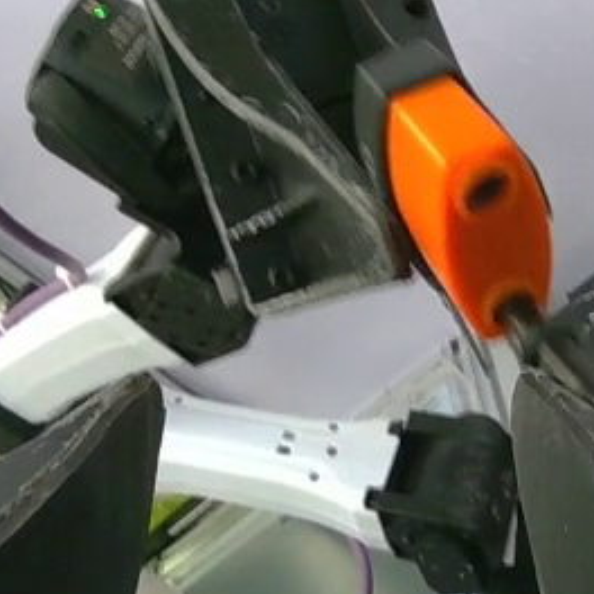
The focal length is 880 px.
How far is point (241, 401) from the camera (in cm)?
87.3
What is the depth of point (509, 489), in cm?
48.7
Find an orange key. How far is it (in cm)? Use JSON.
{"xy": [469, 199], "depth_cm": 14.4}
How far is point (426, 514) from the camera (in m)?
0.466
